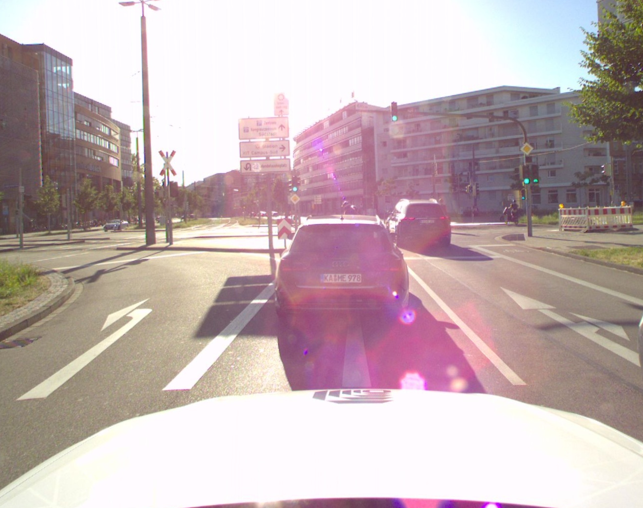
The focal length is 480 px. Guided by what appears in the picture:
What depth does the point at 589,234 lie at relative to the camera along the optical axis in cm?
1889

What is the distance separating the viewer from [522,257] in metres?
13.5

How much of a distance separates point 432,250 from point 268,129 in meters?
7.84

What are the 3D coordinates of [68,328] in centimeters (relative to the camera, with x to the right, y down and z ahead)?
(-363, 102, 725)

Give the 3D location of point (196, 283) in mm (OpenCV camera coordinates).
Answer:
(-2679, 592, 10653)

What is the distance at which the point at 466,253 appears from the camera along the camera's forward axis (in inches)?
599

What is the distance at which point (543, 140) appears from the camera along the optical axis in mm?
75570

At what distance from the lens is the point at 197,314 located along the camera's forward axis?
7.36m

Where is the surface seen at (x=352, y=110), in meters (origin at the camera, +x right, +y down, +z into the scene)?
(1.36, -6.11, 20.12)

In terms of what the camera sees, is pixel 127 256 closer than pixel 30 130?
Yes

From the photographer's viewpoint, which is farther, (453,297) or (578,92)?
(578,92)

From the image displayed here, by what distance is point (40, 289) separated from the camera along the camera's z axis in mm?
10333

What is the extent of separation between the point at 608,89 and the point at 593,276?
4499 mm

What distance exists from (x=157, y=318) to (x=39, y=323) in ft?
6.60

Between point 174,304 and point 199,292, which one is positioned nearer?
point 174,304

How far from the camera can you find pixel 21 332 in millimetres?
7269

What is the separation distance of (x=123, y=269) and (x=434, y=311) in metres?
10.2

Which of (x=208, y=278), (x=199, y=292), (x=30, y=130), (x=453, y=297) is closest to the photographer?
(x=453, y=297)

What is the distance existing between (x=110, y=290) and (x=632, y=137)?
12521 mm

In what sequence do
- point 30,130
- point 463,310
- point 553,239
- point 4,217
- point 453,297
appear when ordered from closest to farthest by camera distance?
point 463,310 → point 453,297 → point 553,239 → point 4,217 → point 30,130

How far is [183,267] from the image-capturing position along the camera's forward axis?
1390 centimetres

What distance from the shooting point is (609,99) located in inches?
414

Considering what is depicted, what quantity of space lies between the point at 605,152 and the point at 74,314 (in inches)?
3277
